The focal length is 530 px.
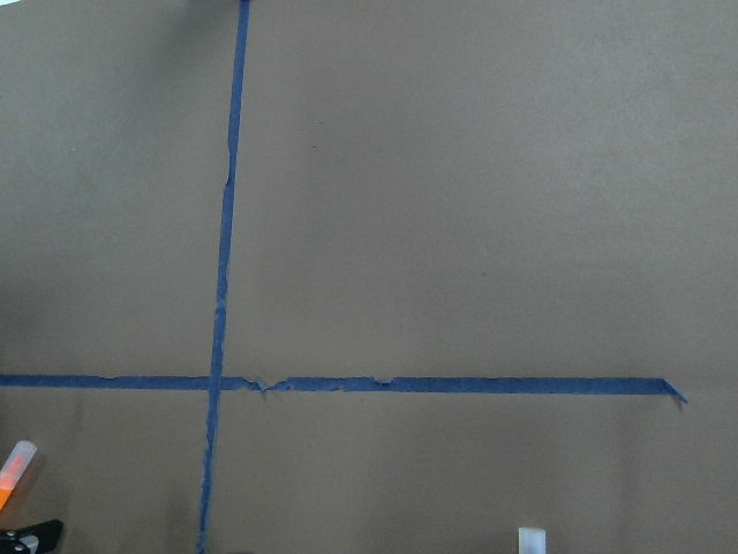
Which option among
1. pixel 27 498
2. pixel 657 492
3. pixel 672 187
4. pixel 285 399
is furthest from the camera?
pixel 27 498

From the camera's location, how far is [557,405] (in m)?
0.336

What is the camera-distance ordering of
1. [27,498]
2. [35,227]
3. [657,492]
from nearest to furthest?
1. [657,492]
2. [27,498]
3. [35,227]

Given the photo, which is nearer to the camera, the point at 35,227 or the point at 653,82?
the point at 653,82

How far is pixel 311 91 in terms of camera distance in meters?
0.442

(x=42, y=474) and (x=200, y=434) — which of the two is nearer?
(x=200, y=434)

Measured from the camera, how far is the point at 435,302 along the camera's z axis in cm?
37.3

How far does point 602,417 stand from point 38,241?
1.610 ft

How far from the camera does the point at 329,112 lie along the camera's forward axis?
1.419ft

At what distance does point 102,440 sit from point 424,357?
26.8 centimetres

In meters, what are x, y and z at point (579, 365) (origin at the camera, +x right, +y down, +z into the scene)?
(0.133, 0.057, 0.338)

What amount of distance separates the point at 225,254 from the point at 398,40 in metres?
0.221

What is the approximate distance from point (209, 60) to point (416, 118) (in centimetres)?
20.8

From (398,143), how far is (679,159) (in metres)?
0.192

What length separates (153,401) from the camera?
1.371 ft

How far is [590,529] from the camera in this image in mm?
316

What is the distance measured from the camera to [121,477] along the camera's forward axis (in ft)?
1.347

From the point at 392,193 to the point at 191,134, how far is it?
0.195 meters

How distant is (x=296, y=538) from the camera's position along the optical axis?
0.363m

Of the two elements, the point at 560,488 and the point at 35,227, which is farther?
the point at 35,227

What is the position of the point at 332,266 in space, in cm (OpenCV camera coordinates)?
(-2.8, -0.7, 40.1)

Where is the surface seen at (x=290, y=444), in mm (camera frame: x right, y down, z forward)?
(-57, 121, 379)

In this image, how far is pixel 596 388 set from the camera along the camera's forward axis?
332 mm
